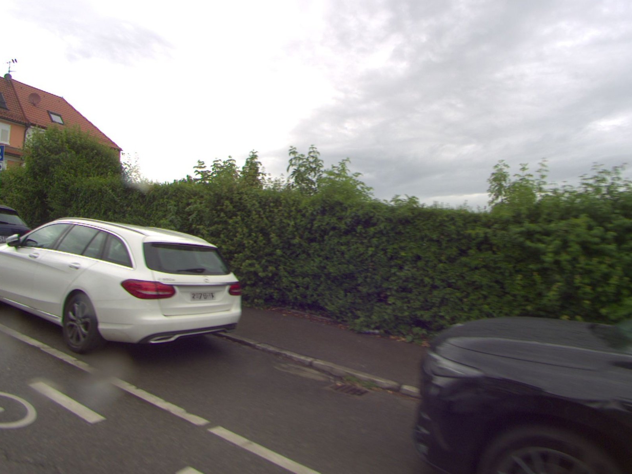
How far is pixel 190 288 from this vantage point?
451 cm

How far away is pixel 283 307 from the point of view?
8021 mm

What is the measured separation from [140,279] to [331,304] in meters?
3.81

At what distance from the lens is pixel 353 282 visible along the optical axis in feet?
23.5

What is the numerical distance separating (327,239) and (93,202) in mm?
7714

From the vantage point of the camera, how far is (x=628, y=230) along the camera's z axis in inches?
195

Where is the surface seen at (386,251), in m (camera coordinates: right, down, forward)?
(1.24, 0.24, 6.84)

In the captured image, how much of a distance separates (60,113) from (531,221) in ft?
160

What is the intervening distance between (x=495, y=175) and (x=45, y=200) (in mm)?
13533

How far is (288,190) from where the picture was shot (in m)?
8.27

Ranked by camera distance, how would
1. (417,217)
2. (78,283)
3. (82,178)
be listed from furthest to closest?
(82,178) > (417,217) > (78,283)

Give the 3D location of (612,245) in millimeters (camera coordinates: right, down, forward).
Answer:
(3906, 104, 4981)

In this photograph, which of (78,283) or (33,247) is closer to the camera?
(78,283)

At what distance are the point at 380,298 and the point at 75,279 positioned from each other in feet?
15.9

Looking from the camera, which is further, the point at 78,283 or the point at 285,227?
the point at 285,227

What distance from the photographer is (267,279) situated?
8061 millimetres

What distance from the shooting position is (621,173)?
511 centimetres

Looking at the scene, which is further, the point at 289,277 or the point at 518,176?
the point at 518,176

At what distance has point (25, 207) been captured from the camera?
42.1 ft

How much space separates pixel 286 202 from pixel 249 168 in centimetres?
190

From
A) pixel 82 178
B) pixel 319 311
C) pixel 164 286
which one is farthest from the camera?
pixel 82 178

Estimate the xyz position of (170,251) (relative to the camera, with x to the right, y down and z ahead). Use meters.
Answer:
(-1.69, 0.17, 4.61)

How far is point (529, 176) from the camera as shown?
9.36 metres
